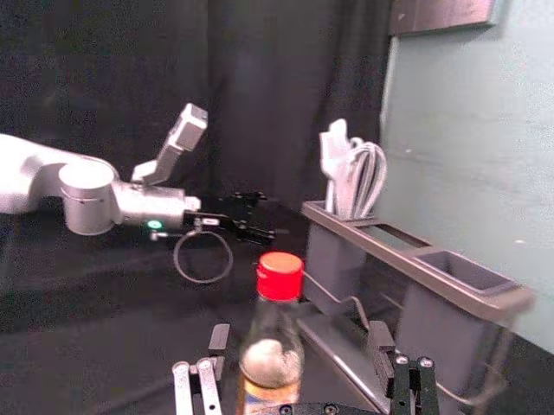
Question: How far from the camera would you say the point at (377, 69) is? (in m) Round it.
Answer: 0.92 metres

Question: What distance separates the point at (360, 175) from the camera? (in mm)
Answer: 377 millimetres

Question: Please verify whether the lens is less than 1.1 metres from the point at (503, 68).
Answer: yes

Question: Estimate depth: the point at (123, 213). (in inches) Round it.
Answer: 17 inches

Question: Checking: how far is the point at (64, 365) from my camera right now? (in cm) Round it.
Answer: 33 centimetres

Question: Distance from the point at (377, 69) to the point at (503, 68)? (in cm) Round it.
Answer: 30 centimetres

